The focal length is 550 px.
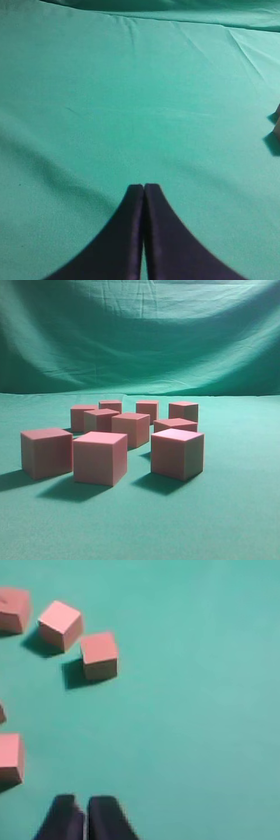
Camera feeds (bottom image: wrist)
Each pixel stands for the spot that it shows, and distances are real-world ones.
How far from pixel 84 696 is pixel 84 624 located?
88mm

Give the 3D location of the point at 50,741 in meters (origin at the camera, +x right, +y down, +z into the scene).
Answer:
(-0.078, 0.036, 0.479)

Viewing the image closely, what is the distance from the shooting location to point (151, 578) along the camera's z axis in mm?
589

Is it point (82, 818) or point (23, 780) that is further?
point (23, 780)

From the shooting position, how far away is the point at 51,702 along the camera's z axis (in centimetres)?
49.9

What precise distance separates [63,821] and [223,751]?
387 mm

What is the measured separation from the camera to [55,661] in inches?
20.60

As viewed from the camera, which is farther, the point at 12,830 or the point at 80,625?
the point at 80,625

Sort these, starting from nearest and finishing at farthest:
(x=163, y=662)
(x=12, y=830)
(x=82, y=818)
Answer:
(x=82, y=818), (x=12, y=830), (x=163, y=662)

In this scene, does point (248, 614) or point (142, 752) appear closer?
point (142, 752)

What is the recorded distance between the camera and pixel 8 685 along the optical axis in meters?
0.508

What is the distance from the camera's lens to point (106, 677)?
1.688 ft

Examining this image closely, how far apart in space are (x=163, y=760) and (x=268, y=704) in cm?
10.8

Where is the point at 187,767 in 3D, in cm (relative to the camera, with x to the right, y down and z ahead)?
(3.9, 5.6, 47.2)

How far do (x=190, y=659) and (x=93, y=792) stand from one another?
16.1 centimetres

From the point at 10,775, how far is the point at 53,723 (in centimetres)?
6.4

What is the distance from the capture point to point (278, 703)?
50.3cm

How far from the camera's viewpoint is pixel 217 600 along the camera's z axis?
0.571m

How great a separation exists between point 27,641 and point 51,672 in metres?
0.046

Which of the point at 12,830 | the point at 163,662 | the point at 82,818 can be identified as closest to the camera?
the point at 82,818

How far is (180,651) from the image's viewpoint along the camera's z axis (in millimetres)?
536

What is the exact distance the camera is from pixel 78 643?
0.537m

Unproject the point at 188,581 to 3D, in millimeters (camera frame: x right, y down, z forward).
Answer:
(51, -125, 585)
